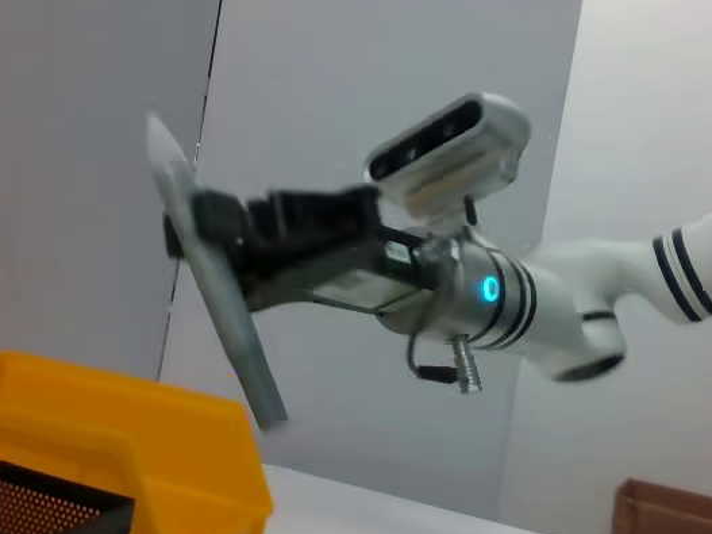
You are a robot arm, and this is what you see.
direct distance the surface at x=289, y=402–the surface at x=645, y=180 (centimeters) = 211.5
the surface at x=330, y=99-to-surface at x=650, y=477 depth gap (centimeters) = 189.1
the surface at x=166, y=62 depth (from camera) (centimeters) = 84.6
